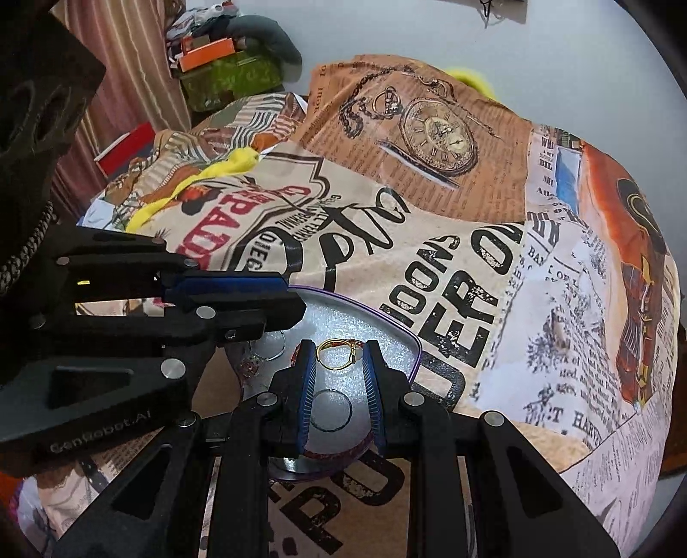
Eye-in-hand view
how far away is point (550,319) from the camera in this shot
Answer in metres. 0.139 metres
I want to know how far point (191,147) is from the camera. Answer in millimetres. 648 millimetres
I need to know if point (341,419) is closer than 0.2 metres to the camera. yes
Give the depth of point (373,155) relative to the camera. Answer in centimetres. 31.1 centimetres
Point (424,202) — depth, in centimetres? 30.2 centimetres
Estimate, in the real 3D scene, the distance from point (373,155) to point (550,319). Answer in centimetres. 27.6 centimetres
